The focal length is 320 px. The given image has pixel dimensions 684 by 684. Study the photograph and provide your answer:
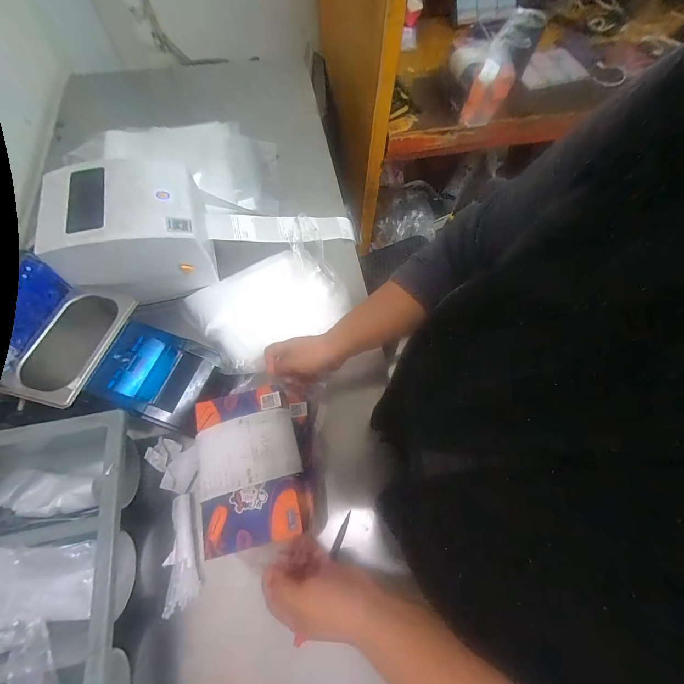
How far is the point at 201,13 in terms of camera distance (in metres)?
1.010

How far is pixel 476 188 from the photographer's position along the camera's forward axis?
5.017 feet

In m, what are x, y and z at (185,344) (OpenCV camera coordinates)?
(-0.226, 0.004, 0.465)

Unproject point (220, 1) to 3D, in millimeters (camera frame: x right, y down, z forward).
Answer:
(-353, -990, 934)

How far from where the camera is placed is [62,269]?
45.1cm

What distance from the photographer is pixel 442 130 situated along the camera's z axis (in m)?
0.926

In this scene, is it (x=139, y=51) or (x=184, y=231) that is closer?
(x=184, y=231)

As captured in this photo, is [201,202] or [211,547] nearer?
[211,547]

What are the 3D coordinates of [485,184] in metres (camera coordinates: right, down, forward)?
(0.679, -0.746, 1.525)

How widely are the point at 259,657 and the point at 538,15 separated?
1.486m

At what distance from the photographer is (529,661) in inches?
9.57

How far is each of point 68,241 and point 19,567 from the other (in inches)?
15.22

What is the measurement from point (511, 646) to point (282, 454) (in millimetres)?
261

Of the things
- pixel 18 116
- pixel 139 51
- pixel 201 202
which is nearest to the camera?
pixel 201 202

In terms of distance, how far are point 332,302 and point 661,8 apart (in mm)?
1653

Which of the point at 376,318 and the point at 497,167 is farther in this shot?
the point at 497,167

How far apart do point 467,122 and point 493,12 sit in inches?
24.24

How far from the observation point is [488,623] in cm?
26.8

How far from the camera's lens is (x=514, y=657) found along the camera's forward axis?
0.807ft

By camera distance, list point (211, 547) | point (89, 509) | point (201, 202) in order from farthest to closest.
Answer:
1. point (201, 202)
2. point (89, 509)
3. point (211, 547)

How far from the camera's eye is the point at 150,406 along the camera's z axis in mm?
429

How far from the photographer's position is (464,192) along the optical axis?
1497 mm

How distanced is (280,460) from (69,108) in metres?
0.893
